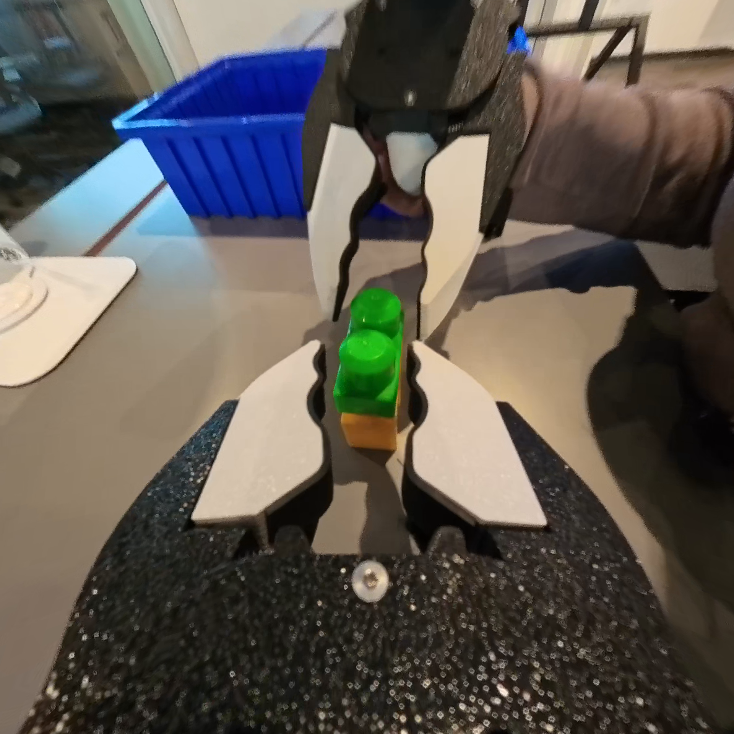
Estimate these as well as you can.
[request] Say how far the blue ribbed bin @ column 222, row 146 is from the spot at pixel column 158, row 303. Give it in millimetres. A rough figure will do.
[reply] 173
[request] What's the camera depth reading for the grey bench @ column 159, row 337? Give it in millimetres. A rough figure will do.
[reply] 279
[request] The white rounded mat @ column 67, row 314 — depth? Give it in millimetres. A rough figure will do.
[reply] 303
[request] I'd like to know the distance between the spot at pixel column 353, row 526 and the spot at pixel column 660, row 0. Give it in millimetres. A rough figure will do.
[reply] 4342
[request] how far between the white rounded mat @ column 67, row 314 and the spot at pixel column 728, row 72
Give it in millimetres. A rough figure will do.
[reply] 4433
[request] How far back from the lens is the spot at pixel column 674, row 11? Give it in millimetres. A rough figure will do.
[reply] 2424
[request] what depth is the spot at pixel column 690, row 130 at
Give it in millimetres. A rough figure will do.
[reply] 198
